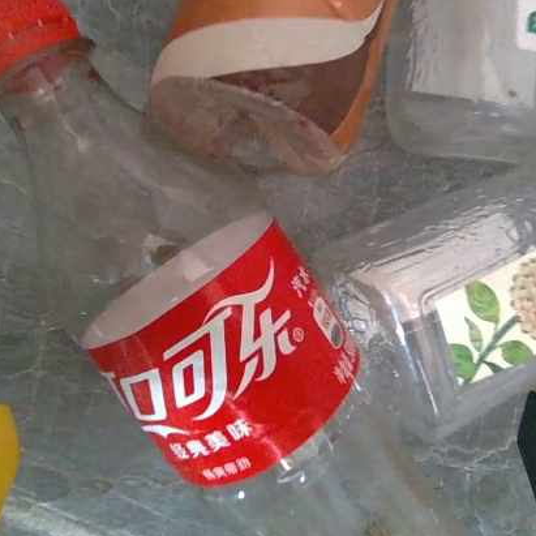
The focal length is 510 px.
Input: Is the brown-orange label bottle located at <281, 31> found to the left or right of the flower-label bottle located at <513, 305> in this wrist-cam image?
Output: Left.
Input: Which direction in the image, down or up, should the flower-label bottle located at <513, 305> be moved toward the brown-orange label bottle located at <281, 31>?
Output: Up.
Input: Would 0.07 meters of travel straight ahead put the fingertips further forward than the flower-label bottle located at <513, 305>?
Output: Yes.
